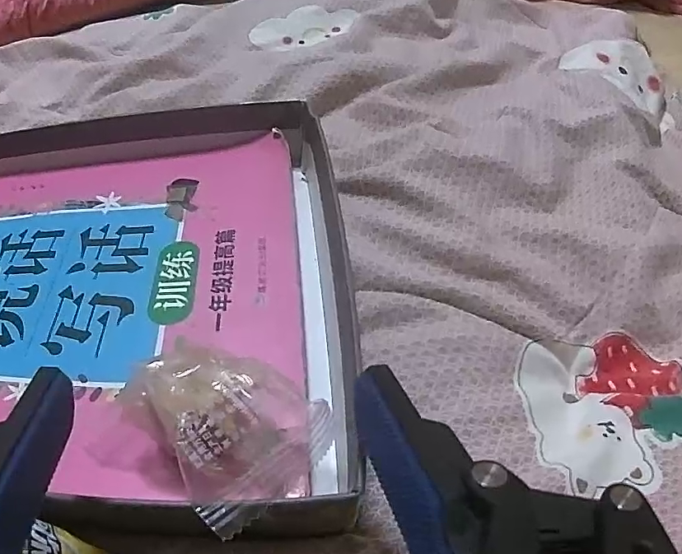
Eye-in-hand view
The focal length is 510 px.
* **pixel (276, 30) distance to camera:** 40.8 cm
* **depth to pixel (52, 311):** 19.8 cm
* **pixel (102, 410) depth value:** 16.6 cm
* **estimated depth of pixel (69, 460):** 15.0 cm
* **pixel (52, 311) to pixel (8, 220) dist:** 9.2 cm
